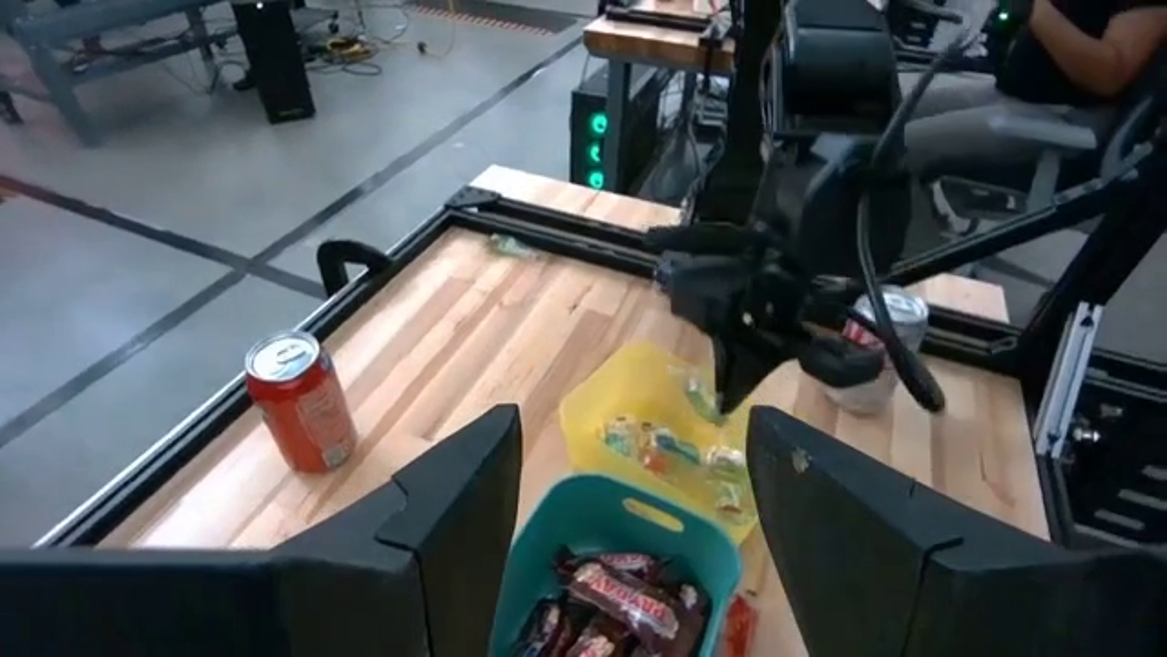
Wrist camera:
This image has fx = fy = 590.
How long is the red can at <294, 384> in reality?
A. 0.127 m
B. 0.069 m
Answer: A. 0.127 m
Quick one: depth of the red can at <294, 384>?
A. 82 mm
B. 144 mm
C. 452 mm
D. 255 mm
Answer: C. 452 mm
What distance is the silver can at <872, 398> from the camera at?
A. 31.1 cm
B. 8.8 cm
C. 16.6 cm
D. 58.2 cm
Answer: D. 58.2 cm
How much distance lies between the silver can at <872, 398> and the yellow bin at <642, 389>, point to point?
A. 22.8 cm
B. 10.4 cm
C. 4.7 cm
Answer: A. 22.8 cm
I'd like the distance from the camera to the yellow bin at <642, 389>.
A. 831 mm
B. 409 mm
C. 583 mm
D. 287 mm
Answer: C. 583 mm
